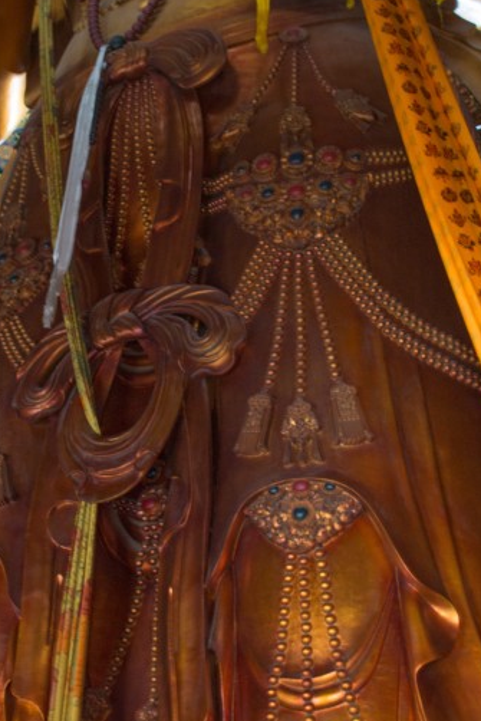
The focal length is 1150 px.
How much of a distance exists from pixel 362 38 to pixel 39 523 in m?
1.05

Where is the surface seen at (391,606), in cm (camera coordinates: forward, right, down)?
(143, 18, 29)

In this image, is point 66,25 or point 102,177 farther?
point 66,25

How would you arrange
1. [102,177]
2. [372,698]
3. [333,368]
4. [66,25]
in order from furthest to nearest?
[66,25], [102,177], [333,368], [372,698]

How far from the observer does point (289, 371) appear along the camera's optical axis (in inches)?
65.5

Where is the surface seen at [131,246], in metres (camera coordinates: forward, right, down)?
(2.00, -0.19, -0.20)

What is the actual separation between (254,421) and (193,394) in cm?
12

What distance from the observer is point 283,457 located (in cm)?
157

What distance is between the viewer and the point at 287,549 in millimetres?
1498

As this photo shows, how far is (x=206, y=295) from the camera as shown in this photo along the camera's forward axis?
173cm

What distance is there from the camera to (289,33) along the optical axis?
80.5 inches

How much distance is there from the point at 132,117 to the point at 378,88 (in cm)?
44

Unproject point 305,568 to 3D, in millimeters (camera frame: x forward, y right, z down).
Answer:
(1485, 80, 258)

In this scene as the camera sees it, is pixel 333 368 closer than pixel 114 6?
Yes

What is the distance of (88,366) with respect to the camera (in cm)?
175

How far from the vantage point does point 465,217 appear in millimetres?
1522

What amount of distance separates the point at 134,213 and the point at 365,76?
47 centimetres

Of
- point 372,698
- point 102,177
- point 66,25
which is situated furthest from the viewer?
point 66,25

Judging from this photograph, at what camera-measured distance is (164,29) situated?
215 centimetres

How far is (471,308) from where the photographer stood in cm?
144

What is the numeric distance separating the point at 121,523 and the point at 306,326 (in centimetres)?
40

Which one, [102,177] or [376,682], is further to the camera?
[102,177]

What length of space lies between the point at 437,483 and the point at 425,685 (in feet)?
0.86
